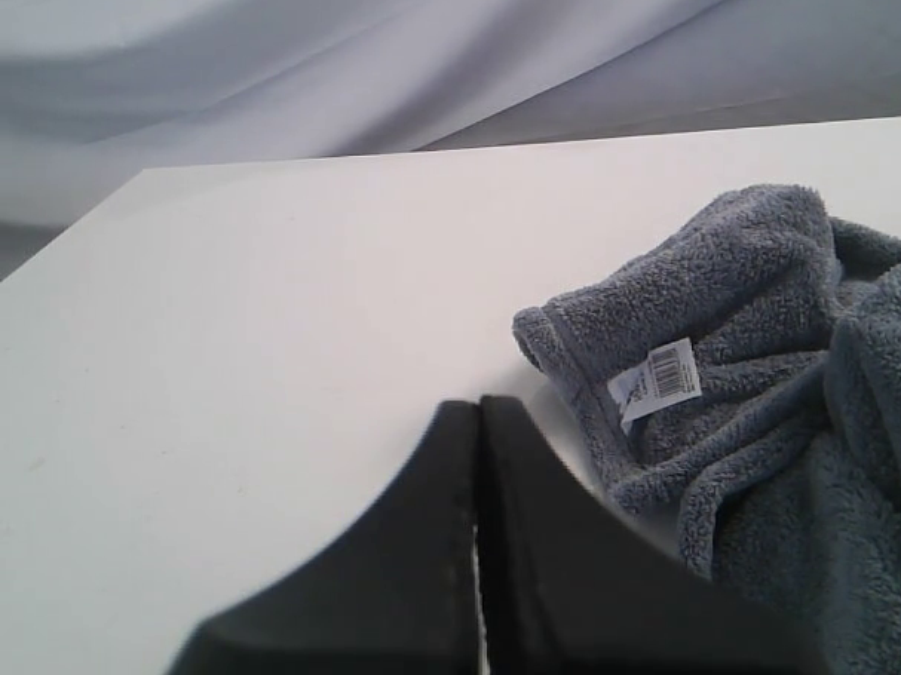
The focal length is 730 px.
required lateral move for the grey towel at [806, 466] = Right.
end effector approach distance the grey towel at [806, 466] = 12.2 cm.
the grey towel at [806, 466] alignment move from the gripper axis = 11.7 cm right, then 8.0 cm down.
